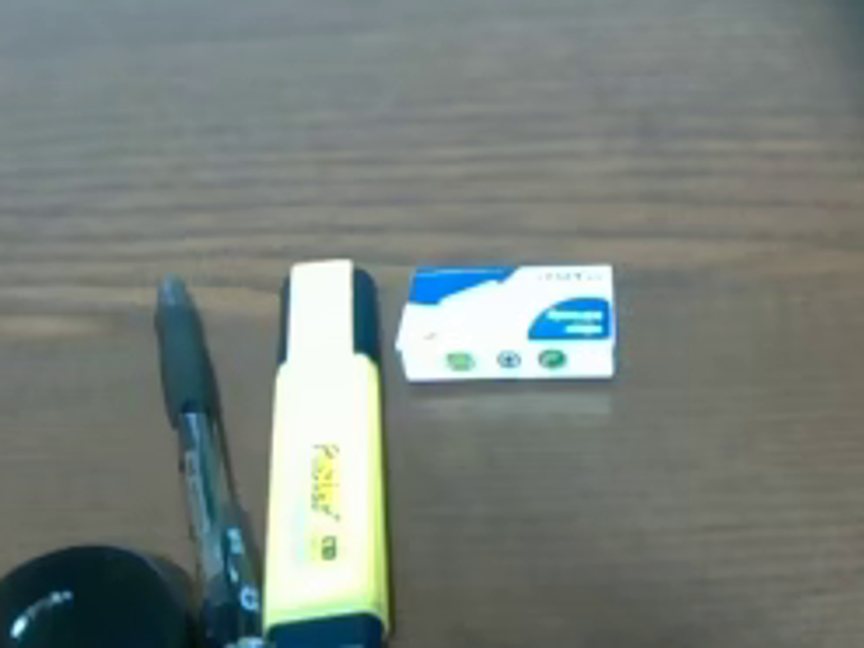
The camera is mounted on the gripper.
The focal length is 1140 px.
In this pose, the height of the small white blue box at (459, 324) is 1.7 cm.
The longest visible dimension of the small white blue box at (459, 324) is 5.2 cm.
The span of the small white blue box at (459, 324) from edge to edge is 2.9 cm.
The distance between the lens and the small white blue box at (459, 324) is 27.9 cm.
